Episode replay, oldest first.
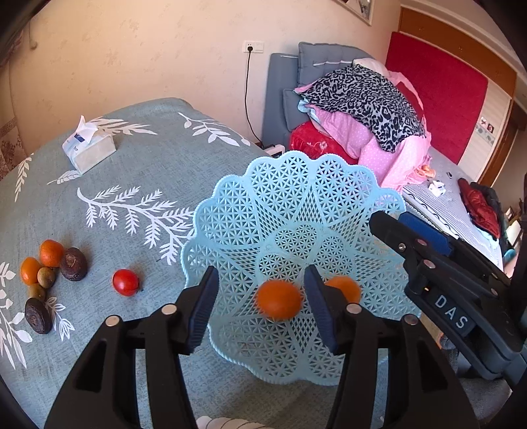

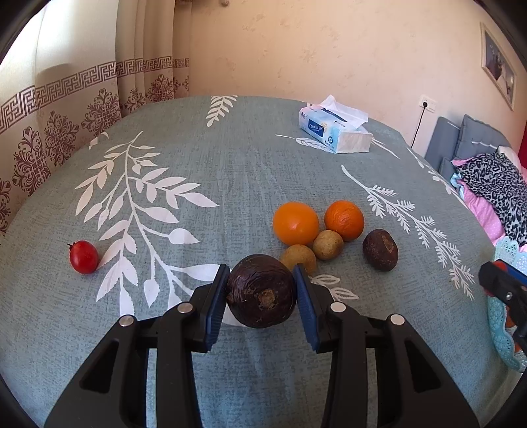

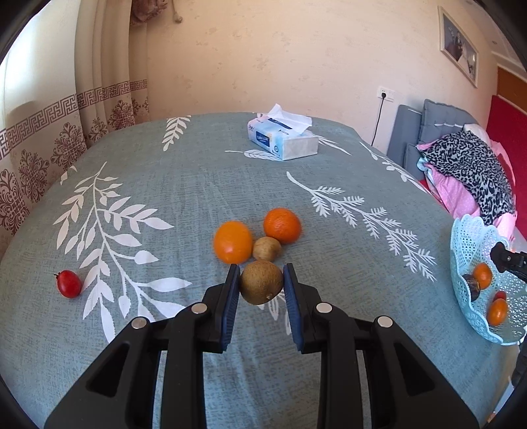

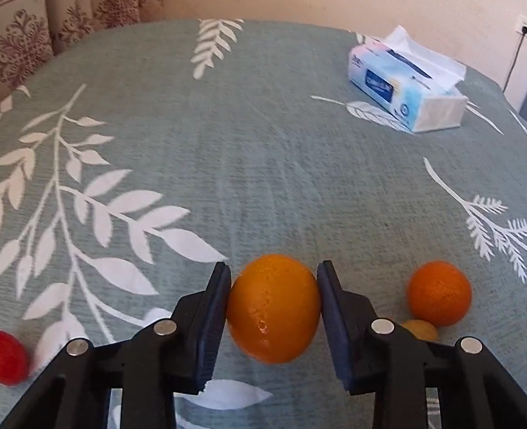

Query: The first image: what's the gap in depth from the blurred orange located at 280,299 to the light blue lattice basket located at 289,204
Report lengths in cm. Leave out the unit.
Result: 8.5
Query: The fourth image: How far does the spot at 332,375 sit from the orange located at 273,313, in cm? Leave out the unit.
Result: 5.9
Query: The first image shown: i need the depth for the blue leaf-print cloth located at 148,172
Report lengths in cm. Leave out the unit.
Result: 28.0
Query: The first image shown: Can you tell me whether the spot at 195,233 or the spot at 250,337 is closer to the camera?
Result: spot at 250,337
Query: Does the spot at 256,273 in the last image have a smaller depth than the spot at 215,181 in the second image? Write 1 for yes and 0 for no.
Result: 1
